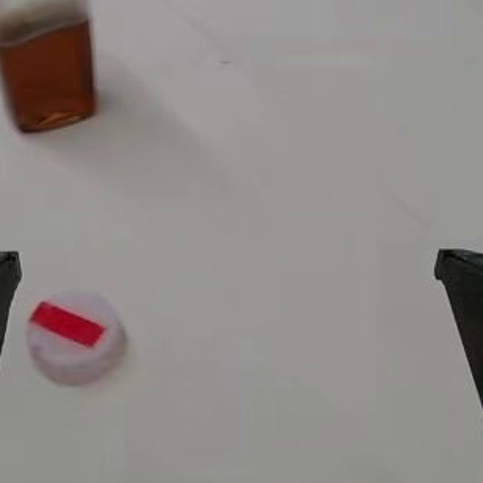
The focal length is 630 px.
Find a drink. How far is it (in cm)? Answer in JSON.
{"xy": [46, 70], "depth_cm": 36.5}
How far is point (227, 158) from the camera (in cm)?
36.6
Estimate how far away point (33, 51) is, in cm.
35.5
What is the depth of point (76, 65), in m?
0.374
